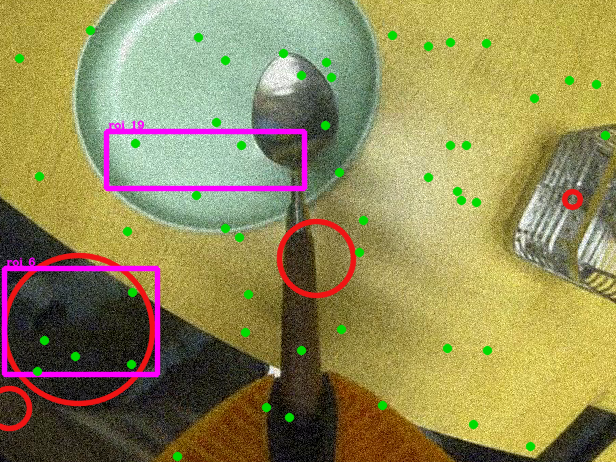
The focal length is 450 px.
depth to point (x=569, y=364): 0.28 m
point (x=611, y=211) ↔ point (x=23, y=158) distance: 0.45 m
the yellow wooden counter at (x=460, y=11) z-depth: 0.26 m
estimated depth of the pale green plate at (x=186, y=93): 0.28 m
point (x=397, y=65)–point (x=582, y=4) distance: 0.17 m
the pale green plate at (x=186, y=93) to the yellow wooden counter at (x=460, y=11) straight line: 0.20 m
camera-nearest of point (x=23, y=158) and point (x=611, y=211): point (x=611, y=211)
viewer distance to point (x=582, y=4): 0.25 m
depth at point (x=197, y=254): 0.30 m
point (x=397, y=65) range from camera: 0.27 m
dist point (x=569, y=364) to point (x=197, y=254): 0.29 m
